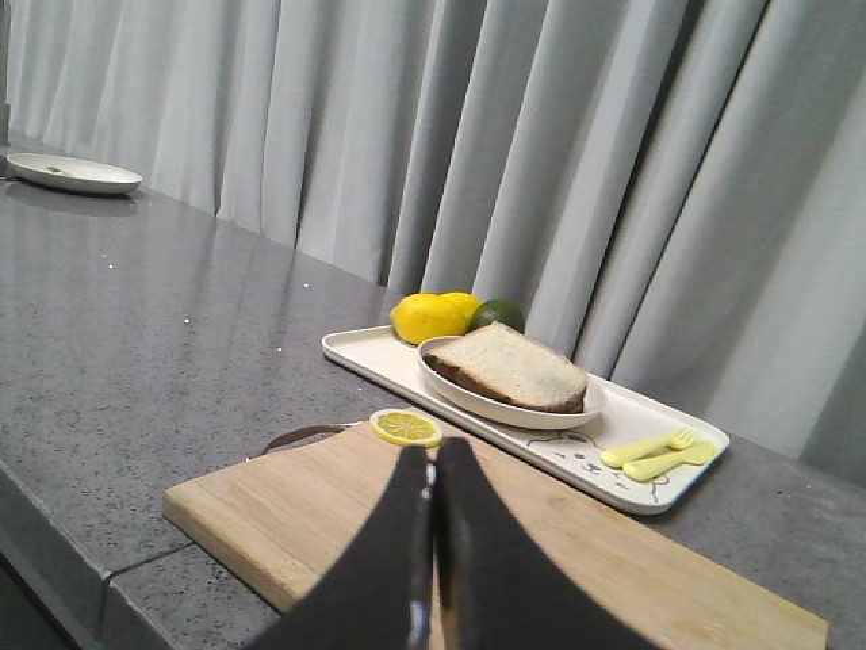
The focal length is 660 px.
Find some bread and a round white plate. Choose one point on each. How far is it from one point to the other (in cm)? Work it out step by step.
Bread: pixel (509, 369), depth ≈ 63.3 cm
Round white plate: pixel (491, 409), depth ≈ 59.0 cm
Offset across the image ≈ 3.8 cm
Depth offset = 63.3 - 59.0 = 4.3 cm
Distance = √(offset across the image² + depth offset²) = √(3.8² + 4.3²) = 5.7 cm
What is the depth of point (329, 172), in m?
1.12
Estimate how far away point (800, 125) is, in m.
0.73
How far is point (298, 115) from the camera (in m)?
1.12
